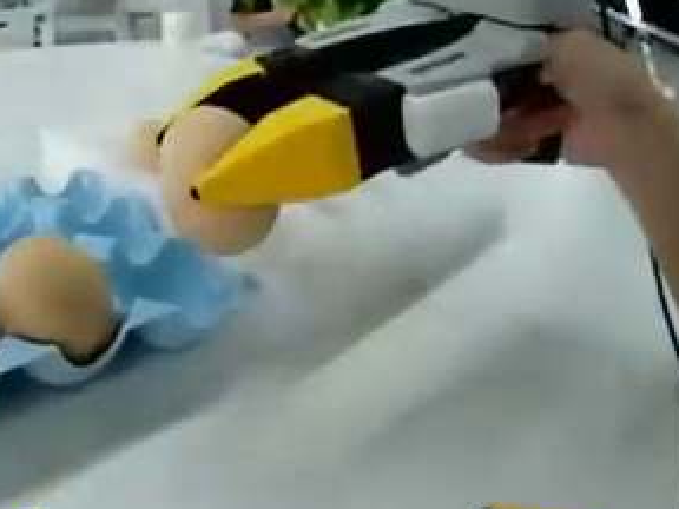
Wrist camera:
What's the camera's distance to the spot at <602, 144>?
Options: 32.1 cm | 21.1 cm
21.1 cm
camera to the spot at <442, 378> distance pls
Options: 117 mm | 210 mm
210 mm
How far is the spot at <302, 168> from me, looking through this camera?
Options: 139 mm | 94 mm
139 mm
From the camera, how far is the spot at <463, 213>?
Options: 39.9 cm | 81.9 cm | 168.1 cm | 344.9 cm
39.9 cm
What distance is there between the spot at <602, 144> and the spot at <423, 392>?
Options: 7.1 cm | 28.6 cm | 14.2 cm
14.2 cm
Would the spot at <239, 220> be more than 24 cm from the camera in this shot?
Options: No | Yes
No
